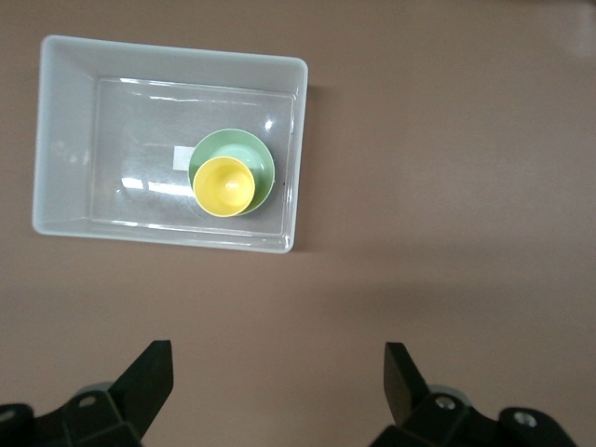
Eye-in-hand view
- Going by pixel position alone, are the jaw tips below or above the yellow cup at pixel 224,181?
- Below
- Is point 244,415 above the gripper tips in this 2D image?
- No
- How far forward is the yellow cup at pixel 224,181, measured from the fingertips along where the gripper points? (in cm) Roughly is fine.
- 33cm
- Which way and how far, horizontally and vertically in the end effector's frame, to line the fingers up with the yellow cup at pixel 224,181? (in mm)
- Left 92mm; up 96mm
